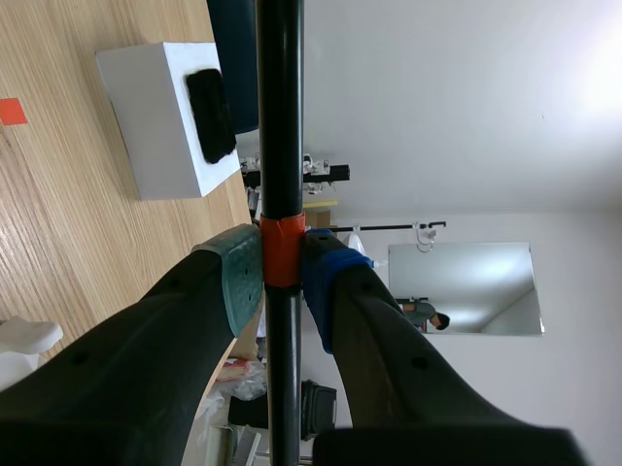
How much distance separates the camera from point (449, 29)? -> Around 138 cm
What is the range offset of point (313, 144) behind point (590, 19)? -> Around 73 cm
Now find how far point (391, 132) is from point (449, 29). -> Around 60 cm
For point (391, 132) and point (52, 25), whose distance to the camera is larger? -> Point (391, 132)
